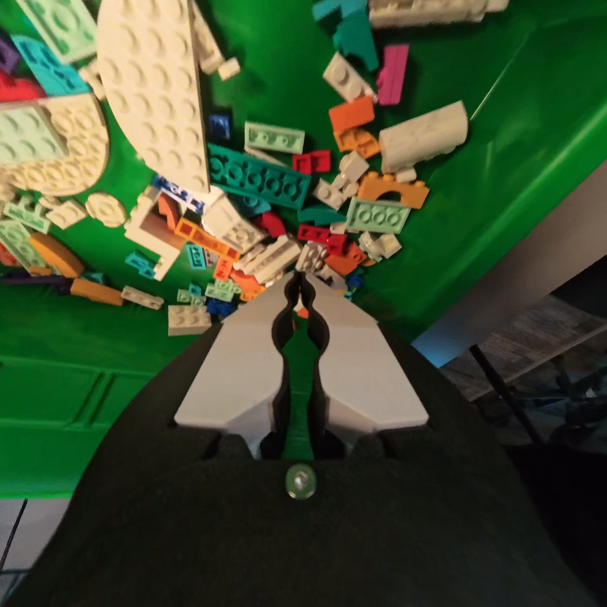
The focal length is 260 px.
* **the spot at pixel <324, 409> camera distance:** 7.5 cm
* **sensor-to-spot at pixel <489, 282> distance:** 18.1 cm
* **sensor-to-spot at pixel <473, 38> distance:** 9.3 cm
